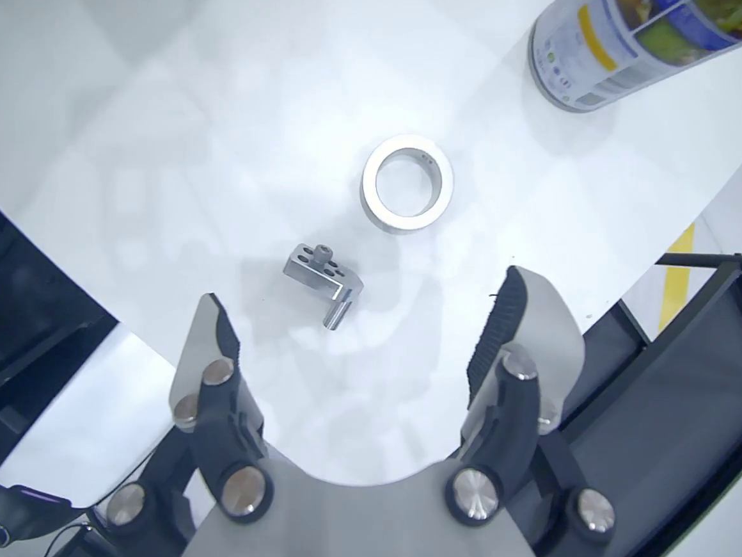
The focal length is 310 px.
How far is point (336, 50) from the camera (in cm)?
15.9
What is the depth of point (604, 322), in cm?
78.8
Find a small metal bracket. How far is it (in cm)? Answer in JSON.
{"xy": [321, 271], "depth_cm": 15.6}
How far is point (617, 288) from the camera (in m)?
0.196
